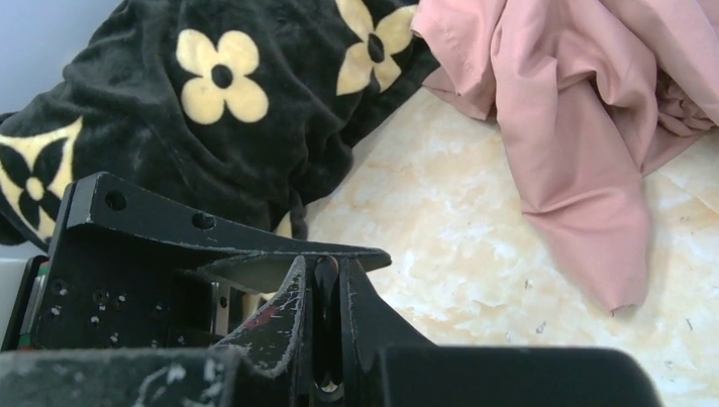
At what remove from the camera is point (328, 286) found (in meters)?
0.121

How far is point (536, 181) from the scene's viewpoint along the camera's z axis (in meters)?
0.340

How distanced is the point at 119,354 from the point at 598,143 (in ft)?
1.256

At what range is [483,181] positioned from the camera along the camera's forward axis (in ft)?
1.438

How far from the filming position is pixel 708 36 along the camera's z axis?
283 millimetres

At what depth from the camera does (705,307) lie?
0.293 metres

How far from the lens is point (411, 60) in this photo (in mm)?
556

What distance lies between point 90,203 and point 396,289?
0.306 metres

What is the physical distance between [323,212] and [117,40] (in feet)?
0.954

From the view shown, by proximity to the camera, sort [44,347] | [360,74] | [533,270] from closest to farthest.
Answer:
[44,347], [533,270], [360,74]

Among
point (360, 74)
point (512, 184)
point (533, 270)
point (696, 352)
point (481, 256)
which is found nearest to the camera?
point (696, 352)

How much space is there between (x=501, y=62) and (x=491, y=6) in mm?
50

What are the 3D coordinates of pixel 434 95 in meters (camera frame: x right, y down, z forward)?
(0.094, -0.136, 0.554)

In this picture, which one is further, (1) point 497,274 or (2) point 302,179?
(2) point 302,179

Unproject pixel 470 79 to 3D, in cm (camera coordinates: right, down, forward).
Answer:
(9.2, -10.4, 36.8)

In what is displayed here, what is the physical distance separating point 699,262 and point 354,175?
0.340m

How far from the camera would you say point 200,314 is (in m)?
0.193

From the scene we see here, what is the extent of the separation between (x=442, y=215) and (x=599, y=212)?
0.143 metres

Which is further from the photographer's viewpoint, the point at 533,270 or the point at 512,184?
the point at 512,184

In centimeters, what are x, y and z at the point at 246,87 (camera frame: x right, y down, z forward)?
(-11.7, -12.0, 44.9)

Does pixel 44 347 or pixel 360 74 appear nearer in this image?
pixel 44 347

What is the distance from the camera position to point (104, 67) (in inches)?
17.58

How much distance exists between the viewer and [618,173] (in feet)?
1.137
